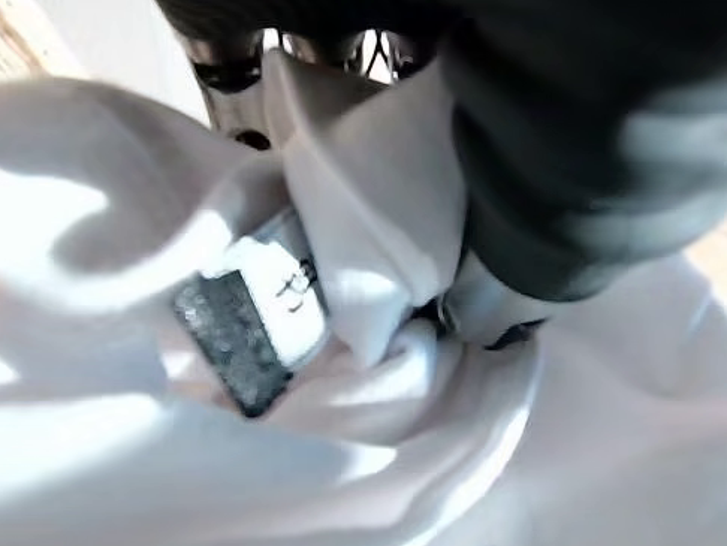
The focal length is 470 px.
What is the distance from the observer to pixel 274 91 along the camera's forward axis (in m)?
0.09

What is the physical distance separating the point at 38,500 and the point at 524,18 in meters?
0.11

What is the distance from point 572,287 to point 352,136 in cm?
4.2

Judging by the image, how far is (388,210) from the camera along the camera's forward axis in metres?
0.07

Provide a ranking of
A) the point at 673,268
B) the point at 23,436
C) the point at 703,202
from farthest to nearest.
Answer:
the point at 673,268
the point at 23,436
the point at 703,202

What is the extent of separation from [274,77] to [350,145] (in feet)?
0.07

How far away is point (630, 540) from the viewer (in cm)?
10.5

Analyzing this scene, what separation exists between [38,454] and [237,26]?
0.09 meters

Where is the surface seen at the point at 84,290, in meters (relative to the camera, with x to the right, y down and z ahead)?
(-0.052, 0.003, 0.086)

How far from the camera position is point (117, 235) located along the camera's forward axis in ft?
0.29

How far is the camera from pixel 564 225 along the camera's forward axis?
0.07 m

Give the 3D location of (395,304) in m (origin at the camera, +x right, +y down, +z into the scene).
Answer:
(0.005, 0.005, 0.076)

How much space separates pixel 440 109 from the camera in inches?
2.86

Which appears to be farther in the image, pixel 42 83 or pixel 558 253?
pixel 42 83

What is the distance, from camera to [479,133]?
65 mm

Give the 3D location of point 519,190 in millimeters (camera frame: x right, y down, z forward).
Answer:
(21, -11, 65)

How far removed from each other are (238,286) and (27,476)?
5.9 cm

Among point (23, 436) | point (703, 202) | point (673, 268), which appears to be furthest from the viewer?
point (673, 268)

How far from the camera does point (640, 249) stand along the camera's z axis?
0.07 metres

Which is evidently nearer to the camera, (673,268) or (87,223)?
(87,223)

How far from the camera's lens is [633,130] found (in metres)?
0.05

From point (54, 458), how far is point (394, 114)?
8.9cm

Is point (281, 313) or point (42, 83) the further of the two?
point (42, 83)
